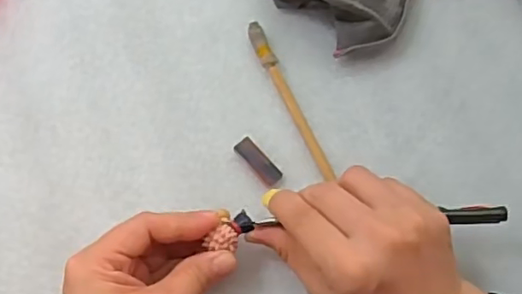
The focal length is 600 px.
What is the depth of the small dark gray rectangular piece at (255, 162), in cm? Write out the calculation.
Opposite edges: (238, 142), (278, 186)
Real size ≈ 3.7 cm
Apparent size = √((278 - 238)² + (186 - 142)²) = 59 px
Distance from the camera = focal length · real size / apparent size = 600 · 3.7 / 59 = 37.6 cm
